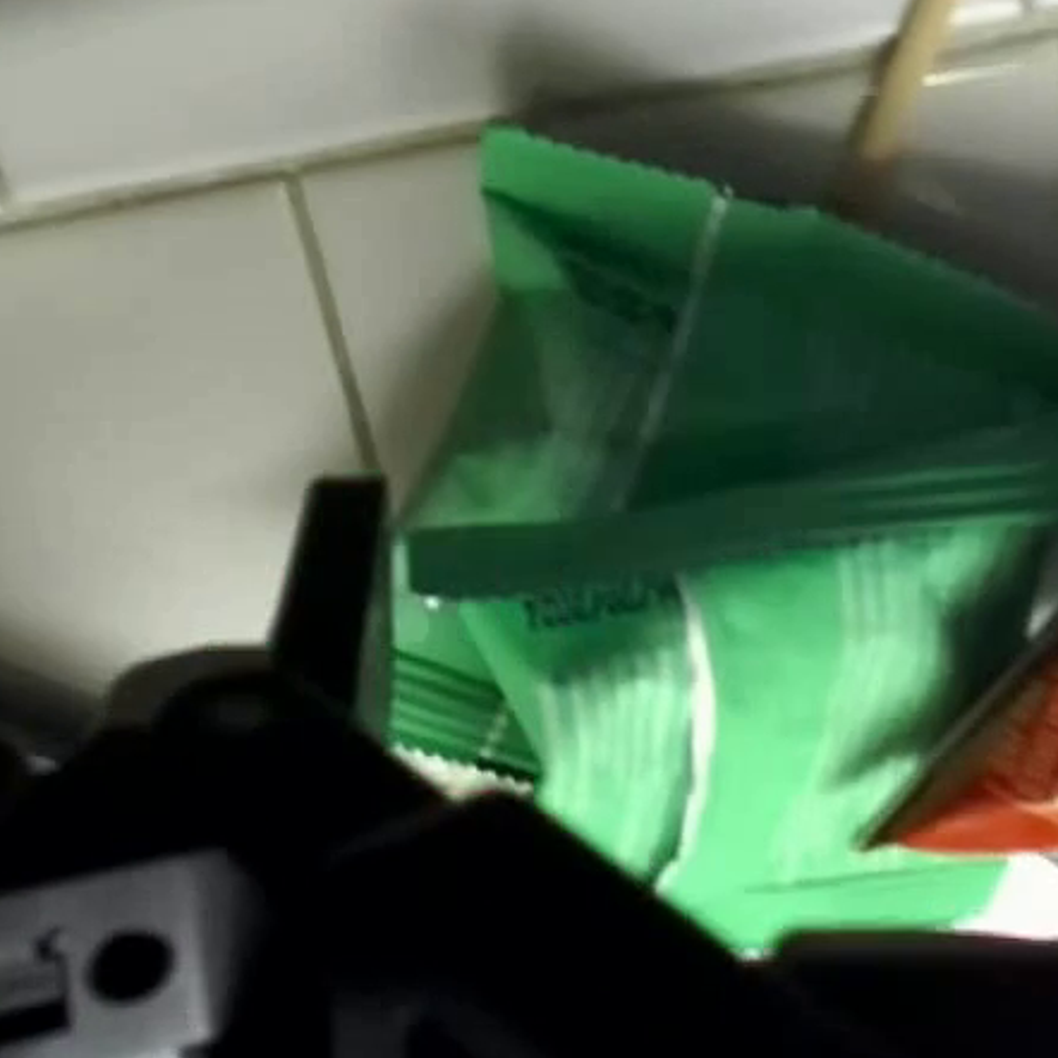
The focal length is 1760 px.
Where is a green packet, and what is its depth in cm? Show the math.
Pixel: (755, 479)
Endpoints: (422, 488), (1020, 633)
Span in the image = √((1020 − 422)² + (633 − 488)²) = 615 px
True span ≈ 7.9 cm
Distance = focal length × true span / span in the image = 1760 × 7.9 / 615 = 22.6 cm
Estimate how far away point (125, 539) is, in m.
0.289
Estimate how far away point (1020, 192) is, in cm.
22.8
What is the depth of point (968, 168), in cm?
22.9
